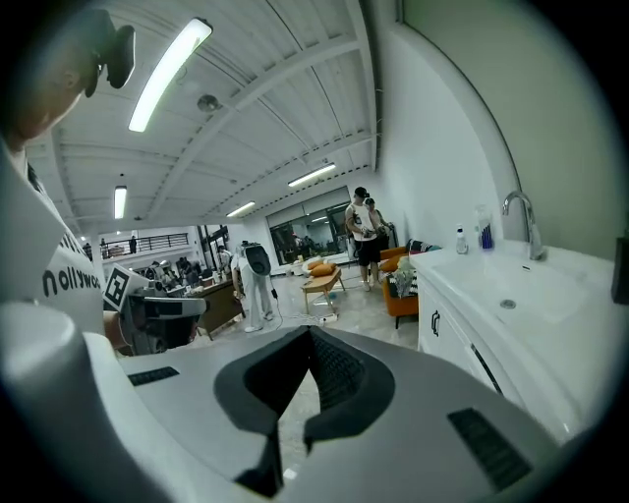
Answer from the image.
What's the distance to pixel (246, 156) from the camera position? 2.3 m
How far away from the viewer does pixel (413, 325) sit? 1.2 m
Is pixel (355, 326) or pixel (253, 131) the nearer one? Pixel (355, 326)
From where this photo was taken, how far away is pixel (364, 240)? 2.3 m
distance camera pixel (355, 215) 2.3 m
how far between pixel (355, 215) and pixel (232, 158) 2.4 m
